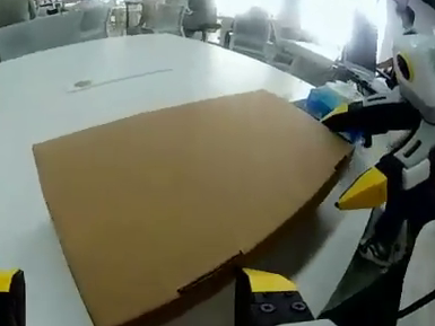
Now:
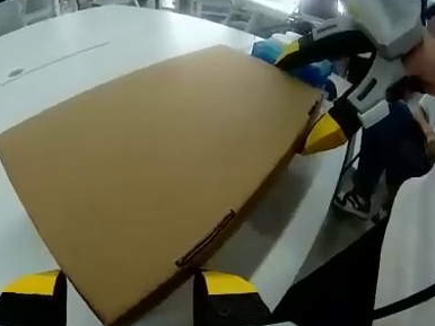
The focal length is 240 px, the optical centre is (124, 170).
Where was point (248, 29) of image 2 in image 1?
[291, 72]
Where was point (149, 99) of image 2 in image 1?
[236, 128]
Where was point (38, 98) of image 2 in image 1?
[107, 112]
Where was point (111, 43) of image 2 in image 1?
[172, 71]
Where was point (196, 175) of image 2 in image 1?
[281, 192]
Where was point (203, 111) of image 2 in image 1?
[279, 143]
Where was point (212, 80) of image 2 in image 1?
[282, 119]
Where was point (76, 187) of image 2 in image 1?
[192, 190]
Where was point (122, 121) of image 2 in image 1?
[219, 142]
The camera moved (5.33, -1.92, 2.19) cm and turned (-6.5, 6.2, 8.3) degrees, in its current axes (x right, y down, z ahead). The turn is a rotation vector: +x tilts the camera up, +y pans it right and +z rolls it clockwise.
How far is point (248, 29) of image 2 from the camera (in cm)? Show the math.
Same point in image 1: (291, 72)
Lens distortion: too large to triangulate
Estimated depth ≈ 168.3 cm
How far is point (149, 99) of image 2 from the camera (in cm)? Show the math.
Same point in image 1: (236, 128)
Lens distortion: too large to triangulate
Estimated depth ≈ 18.3 cm
